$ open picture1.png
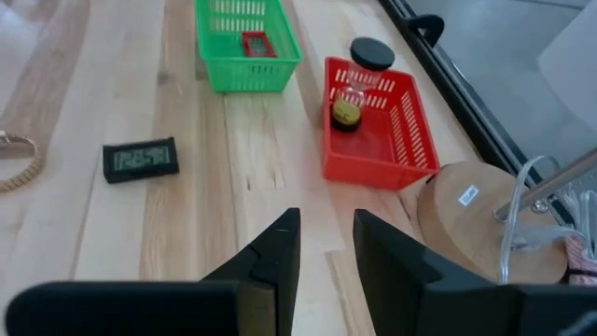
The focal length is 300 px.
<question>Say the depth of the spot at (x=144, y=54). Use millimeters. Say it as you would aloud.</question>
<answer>Three hundred eighty-two millimetres</answer>
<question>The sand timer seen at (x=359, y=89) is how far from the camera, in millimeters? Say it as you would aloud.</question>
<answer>Three hundred thirty-eight millimetres</answer>
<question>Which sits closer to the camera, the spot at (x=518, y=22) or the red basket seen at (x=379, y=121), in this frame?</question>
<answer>The red basket seen at (x=379, y=121)</answer>
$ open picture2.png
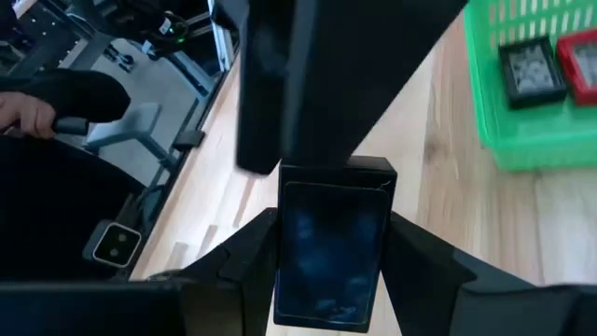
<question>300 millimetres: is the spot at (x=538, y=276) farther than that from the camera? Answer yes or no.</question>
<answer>No</answer>
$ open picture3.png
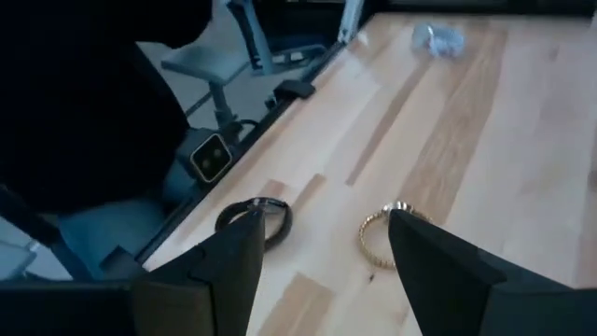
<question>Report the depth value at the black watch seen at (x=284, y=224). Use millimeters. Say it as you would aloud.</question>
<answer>Two hundred seventy-three millimetres</answer>
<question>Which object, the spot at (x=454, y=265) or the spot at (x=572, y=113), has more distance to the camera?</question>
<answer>The spot at (x=572, y=113)</answer>
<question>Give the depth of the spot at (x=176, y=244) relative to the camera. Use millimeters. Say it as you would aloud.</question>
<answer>Three hundred four millimetres</answer>
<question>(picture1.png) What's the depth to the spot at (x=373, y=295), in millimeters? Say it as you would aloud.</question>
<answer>Eighty-four millimetres</answer>
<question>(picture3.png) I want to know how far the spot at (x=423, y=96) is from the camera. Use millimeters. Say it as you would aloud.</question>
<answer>Three hundred seventy-one millimetres</answer>
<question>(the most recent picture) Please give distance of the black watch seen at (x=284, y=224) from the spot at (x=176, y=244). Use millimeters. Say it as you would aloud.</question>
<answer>One hundred seventeen millimetres</answer>
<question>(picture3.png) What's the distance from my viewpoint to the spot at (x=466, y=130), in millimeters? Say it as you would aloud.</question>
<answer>Three hundred nineteen millimetres</answer>
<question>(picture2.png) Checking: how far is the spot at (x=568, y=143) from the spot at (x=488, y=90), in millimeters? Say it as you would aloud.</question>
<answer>Seventy-four millimetres</answer>
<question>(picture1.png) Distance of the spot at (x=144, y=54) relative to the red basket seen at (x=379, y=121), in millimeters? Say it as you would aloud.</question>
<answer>Three hundred twelve millimetres</answer>
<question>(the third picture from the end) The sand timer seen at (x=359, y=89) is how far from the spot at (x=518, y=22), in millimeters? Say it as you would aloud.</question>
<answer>Three thousand one hundred sixty-eight millimetres</answer>
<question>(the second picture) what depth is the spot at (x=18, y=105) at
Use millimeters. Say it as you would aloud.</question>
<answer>Four hundred thirty-two millimetres</answer>
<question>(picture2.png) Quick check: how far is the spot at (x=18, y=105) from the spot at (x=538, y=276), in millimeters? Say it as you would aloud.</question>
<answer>Six hundred twenty-four millimetres</answer>
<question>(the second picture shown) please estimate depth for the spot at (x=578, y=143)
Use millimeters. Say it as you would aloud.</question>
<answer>One hundred seventy-one millimetres</answer>
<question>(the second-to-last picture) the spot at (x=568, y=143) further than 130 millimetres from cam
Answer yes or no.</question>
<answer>Yes</answer>
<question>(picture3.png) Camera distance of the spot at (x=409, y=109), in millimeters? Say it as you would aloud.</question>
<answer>Three hundred sixty-one millimetres</answer>
